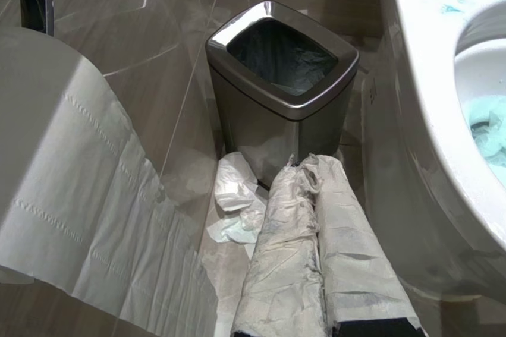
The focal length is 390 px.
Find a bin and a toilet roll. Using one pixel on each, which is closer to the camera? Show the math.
Bin: at (283, 62), depth ≈ 72.4 cm
Toilet roll: at (29, 195), depth ≈ 15.6 cm
Compare the depths: 15.6 < 72.4
Closer: toilet roll
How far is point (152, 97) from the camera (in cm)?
48.9
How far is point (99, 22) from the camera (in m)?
0.356
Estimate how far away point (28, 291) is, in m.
0.276
